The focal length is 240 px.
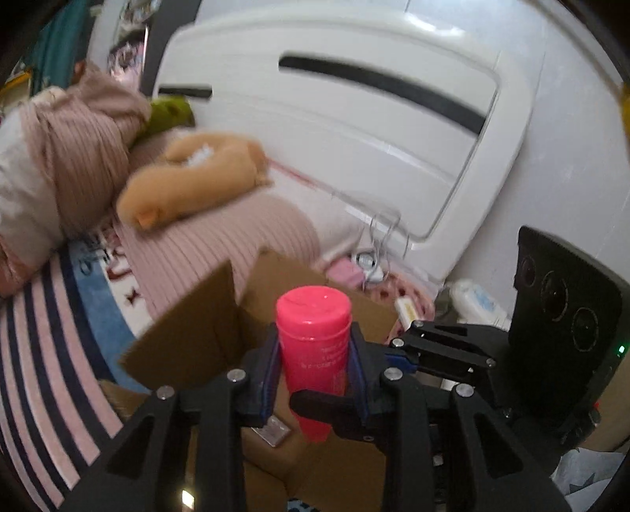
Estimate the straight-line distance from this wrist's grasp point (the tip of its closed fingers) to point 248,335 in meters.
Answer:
0.17

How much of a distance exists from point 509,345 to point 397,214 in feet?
1.42

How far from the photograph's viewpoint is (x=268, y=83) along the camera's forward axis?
20.56 inches

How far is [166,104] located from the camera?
0.52 m

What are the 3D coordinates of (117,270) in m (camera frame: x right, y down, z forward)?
(-0.382, 0.007, 0.355)

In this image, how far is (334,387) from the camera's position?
100 mm

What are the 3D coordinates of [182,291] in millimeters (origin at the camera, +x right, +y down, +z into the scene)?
(-179, 34, 295)

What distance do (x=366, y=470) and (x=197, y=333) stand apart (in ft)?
0.89

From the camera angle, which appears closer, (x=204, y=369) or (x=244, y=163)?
(x=204, y=369)

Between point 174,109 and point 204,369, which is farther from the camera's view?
point 174,109

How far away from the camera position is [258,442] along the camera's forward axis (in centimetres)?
23.4

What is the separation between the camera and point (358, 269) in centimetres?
44.4

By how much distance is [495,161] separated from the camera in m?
0.34

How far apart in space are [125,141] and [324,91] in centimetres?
48.1

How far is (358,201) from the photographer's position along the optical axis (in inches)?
21.30

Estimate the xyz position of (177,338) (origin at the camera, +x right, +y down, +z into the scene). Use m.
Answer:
(-0.116, 0.061, 0.177)

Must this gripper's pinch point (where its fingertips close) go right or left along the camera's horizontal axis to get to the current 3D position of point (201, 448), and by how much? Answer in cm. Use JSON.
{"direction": "left", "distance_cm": 2.7}

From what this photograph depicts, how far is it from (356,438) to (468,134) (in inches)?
20.50

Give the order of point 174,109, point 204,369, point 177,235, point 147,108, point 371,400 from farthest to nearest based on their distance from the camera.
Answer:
point 174,109 → point 147,108 → point 177,235 → point 204,369 → point 371,400

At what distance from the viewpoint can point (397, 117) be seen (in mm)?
417

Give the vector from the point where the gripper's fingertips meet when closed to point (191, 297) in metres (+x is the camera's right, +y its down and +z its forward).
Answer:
(-0.099, -0.010, 0.047)

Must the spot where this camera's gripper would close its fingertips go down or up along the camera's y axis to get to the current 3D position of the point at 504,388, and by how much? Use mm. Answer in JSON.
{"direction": "down", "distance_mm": 33}

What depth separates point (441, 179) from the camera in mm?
423

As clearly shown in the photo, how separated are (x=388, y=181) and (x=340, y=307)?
0.47 m

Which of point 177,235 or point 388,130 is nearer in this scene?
point 177,235

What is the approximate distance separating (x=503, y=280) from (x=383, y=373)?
2.225ft

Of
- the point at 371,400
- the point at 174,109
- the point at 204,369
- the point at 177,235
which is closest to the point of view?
the point at 371,400
